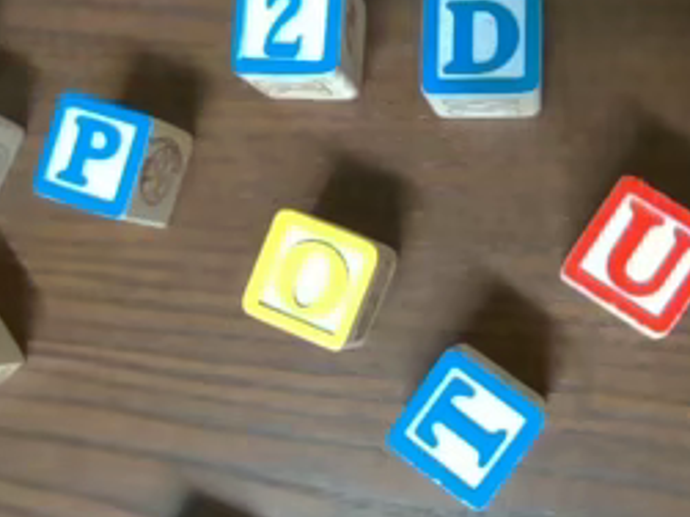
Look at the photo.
- The spot at pixel (x=534, y=72) vs the spot at pixel (x=100, y=334), which is nearer the lens?
- The spot at pixel (x=534, y=72).
- Find out if the spot at pixel (x=375, y=317) is farther than 0.45 m from the camera
- No.
- What distance separates the spot at pixel (x=375, y=317) from the spot at pixel (x=534, y=72)?
- About 0.083 m.
- Who is nearer to the camera, the spot at pixel (x=323, y=204) or the spot at pixel (x=509, y=391)?
- The spot at pixel (x=509, y=391).
- Where along the depth axis is the spot at pixel (x=50, y=510), counting from the camera?
- About 0.281 m.
